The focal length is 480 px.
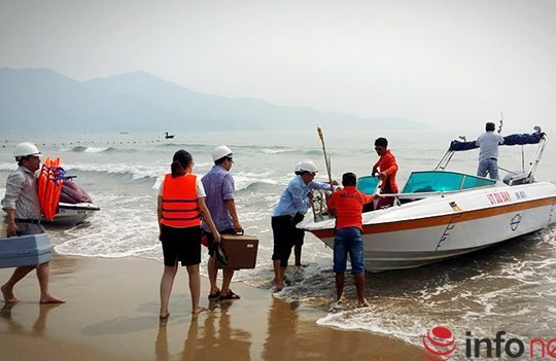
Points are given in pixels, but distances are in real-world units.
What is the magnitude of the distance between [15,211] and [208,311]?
236cm

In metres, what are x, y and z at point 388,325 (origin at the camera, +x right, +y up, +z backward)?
(1.16, -1.52, -4.97)

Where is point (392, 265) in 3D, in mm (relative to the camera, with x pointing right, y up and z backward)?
(1623, -1209, -6735)

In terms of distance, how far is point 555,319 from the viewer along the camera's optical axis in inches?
207

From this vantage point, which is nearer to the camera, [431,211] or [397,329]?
[397,329]

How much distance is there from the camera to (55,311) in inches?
206

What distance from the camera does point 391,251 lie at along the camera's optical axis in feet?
21.1

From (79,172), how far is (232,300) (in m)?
23.5

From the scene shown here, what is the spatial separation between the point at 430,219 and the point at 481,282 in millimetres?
1198

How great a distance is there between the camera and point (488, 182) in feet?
26.0

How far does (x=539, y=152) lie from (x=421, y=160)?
23117 mm

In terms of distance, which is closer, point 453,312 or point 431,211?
point 453,312

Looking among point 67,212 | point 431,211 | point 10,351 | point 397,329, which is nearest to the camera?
point 10,351

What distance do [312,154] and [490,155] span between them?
27634mm

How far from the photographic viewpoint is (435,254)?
6.89 meters

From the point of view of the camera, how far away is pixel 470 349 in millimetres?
4400

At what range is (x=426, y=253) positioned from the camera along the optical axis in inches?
267

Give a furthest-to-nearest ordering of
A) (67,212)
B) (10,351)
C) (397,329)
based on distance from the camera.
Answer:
(67,212) → (397,329) → (10,351)

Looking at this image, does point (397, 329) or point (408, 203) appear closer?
point (397, 329)

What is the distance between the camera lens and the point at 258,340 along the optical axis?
4509 mm

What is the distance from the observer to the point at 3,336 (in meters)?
4.39

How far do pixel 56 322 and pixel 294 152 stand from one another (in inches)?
1367

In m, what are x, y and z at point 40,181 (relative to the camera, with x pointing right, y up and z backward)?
(-2.62, -0.01, -5.26)
